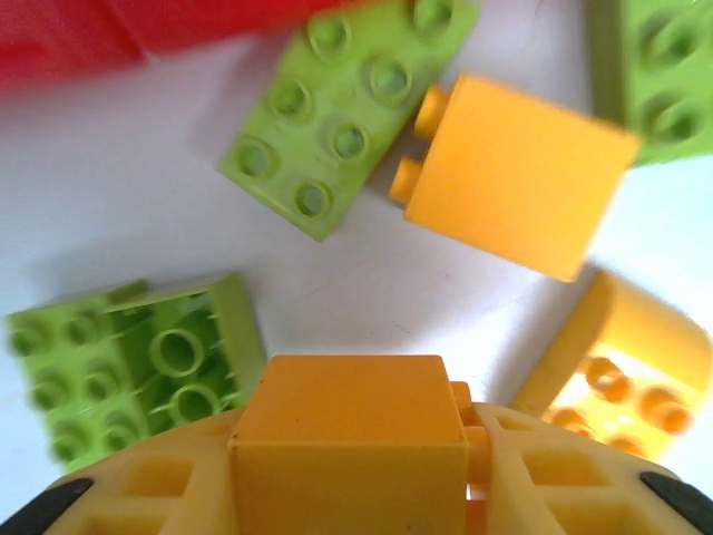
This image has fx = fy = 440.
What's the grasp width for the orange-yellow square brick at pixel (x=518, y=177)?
38 millimeters.

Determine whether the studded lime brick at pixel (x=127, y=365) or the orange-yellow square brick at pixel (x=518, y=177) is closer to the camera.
The orange-yellow square brick.

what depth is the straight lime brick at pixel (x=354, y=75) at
99 millimeters.

